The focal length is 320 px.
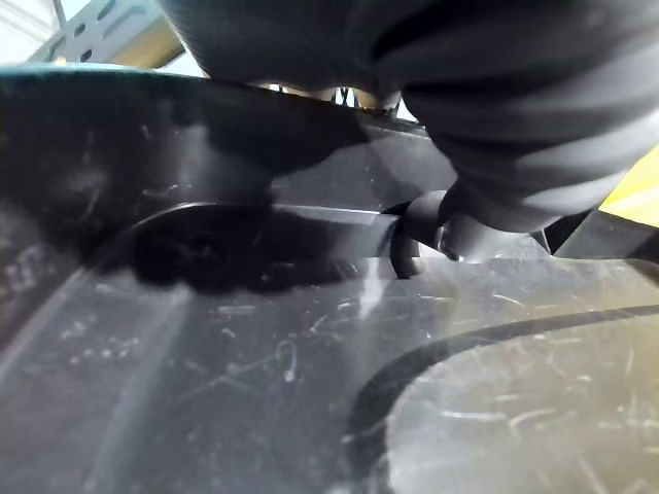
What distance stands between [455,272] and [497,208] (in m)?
0.05

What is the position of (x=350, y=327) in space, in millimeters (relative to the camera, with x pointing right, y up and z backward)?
(4, -19, -100)

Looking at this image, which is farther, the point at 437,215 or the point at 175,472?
the point at 437,215

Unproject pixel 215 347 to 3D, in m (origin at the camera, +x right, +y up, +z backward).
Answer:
(-0.032, -0.022, -0.086)

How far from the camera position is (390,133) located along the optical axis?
0.372 ft

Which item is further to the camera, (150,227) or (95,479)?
(150,227)

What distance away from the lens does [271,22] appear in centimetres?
6.5

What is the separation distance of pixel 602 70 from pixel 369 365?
7.8 cm

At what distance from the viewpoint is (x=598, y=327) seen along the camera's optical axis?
0.13 meters

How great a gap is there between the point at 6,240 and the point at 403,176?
0.11 m

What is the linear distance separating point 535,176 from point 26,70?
0.362ft

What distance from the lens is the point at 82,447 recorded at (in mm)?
64

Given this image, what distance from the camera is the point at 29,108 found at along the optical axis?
71mm

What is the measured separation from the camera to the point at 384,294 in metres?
0.11

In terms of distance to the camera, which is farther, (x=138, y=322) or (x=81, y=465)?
(x=138, y=322)

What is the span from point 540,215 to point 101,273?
0.387 ft

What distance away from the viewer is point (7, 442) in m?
0.06

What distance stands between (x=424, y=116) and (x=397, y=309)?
0.205ft

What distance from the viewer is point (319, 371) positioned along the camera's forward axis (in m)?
0.09

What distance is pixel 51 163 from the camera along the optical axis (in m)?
0.08

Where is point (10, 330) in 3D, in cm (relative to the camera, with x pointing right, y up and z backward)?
(-7.6, -1.5, -7.5)
